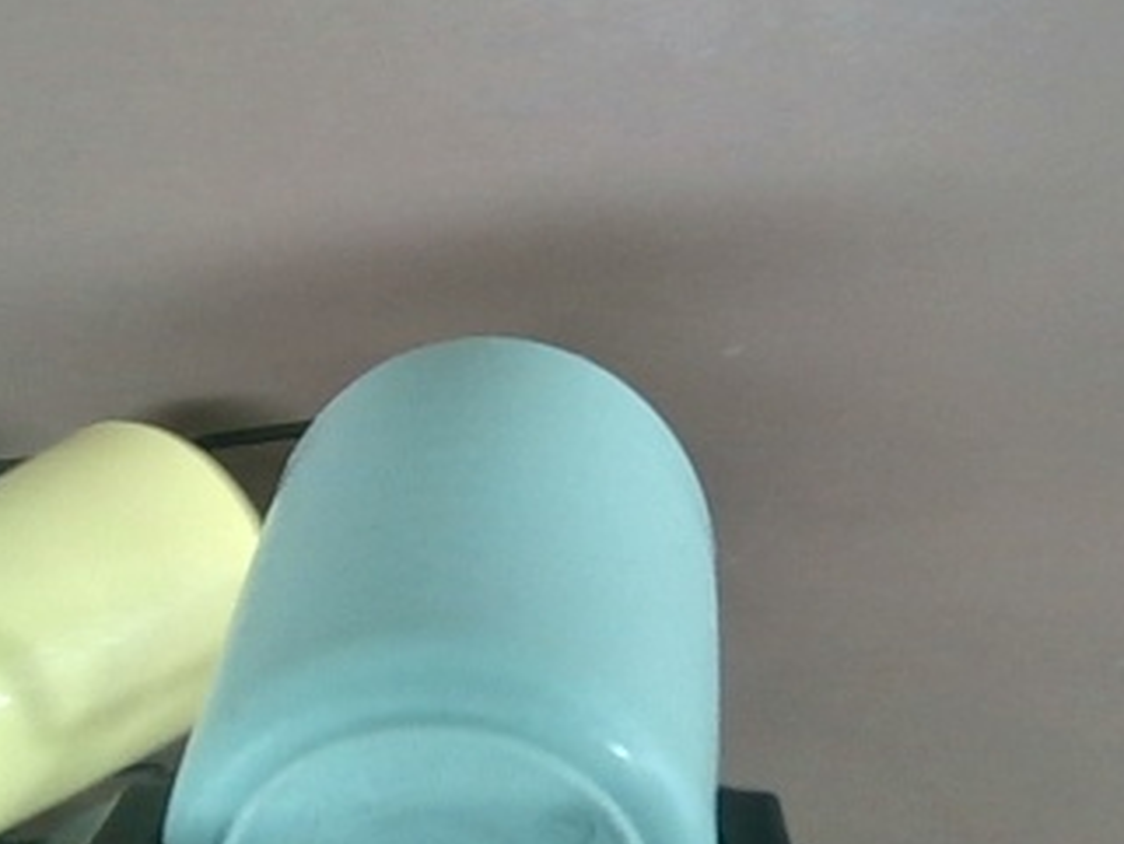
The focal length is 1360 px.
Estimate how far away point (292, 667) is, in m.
0.135
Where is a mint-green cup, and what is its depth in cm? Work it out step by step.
Pixel: (442, 838)
Edge pixels: (197, 733), (716, 733)
Size in pixels = 716 − 197 = 519 px
True size ≈ 5.4 cm
Distance from the camera = focal length × true size ÷ size in pixels = 1360 × 5.4 ÷ 519 = 14.2 cm
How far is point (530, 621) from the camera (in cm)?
13.8
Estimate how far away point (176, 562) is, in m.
0.289
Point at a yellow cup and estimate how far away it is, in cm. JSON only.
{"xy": [29, 646], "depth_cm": 26.1}
